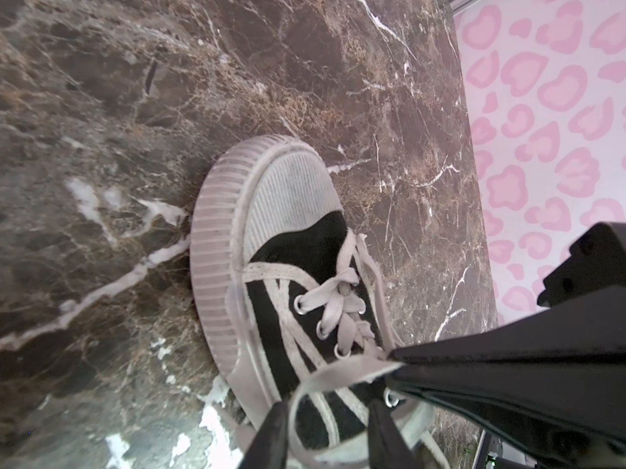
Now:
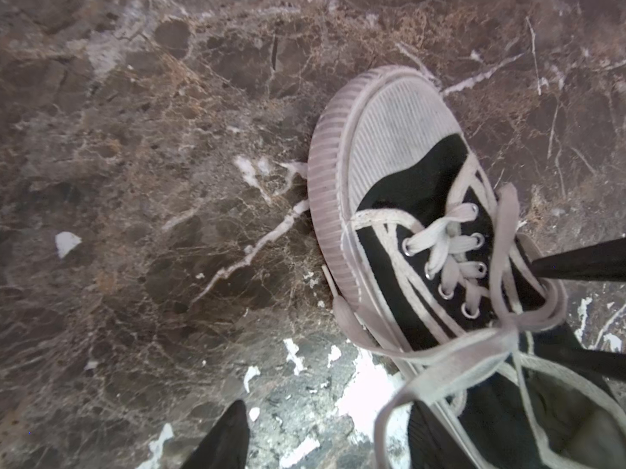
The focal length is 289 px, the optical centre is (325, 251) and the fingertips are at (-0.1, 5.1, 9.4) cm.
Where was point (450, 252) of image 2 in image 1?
[345, 311]
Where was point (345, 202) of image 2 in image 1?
[238, 251]
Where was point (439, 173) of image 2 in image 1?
[324, 241]
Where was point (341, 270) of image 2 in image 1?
[219, 327]
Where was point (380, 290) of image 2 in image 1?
[263, 350]
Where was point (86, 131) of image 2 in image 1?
out of view
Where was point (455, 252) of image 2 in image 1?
[350, 310]
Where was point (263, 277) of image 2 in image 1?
[87, 346]
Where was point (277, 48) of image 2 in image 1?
[154, 72]
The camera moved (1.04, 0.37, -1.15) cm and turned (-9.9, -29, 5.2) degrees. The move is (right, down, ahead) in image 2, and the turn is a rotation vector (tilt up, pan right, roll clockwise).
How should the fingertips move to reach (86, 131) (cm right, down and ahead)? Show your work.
In image 1: out of view, so can't triangulate
Depth ≈ 12.9 cm
Right of the camera ≈ -10.7 cm
Down from the camera ≈ -5.1 cm
From the fingertips = (right, down, depth) − fingertips = (-10.7, -5.1, 12.9) − (-0.1, 5.1, 9.4) = (-10.6, -10.2, 3.5) cm
Would the fingertips close on that exact spot? no
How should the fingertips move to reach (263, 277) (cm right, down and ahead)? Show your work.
In image 1: (87, 346)
Lens distortion: small, but non-square pixels can throw off triangulation
Depth ≈ 15.5 cm
Right of the camera = (x − centre x) × depth ÷ focal length = (263 − 325) × 15.5 ÷ 289 = -3.3 cm
Down from the camera = (y − centre y) × depth ÷ focal length = (277 − 251) × 15.5 ÷ 289 = 1.4 cm
From the fingertips = (right, down, depth) − fingertips = (-3.3, 1.4, 15.5) − (-0.1, 5.1, 9.4) = (-3.2, -3.7, 6.1) cm
Would the fingertips close on that exact spot? no
